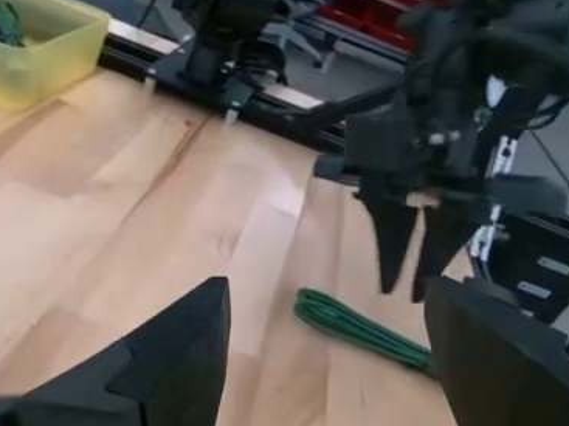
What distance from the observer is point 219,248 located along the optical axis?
417mm

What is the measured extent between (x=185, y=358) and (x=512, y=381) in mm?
48

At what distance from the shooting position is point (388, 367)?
0.374 metres

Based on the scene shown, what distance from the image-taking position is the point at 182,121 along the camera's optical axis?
57.6 centimetres

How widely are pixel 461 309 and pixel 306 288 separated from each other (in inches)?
12.22

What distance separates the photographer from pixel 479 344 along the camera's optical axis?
0.083m

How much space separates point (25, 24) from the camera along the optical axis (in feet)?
1.979

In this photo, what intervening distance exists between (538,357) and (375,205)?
30.4cm

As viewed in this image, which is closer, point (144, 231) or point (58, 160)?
point (144, 231)

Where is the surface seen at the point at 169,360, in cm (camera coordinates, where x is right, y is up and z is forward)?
(-1.6, -2.0, 6.8)

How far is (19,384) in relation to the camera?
0.267m

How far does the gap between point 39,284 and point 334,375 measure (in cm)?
20.6

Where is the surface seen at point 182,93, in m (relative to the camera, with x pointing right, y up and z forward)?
(-0.124, 0.145, 0.611)

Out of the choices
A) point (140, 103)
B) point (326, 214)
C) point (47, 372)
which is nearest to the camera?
point (47, 372)

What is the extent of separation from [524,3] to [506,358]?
0.988ft

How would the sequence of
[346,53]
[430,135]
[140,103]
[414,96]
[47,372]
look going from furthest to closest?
[346,53] → [140,103] → [414,96] → [430,135] → [47,372]

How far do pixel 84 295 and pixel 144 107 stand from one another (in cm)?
30.0

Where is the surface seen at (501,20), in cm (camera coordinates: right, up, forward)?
(13.6, 12.1, 31.3)

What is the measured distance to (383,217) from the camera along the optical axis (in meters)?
0.371

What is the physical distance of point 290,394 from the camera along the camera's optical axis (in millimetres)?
324

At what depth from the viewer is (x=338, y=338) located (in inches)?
14.98

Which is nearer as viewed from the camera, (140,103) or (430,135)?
(430,135)

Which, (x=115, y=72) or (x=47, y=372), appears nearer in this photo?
(x=47, y=372)
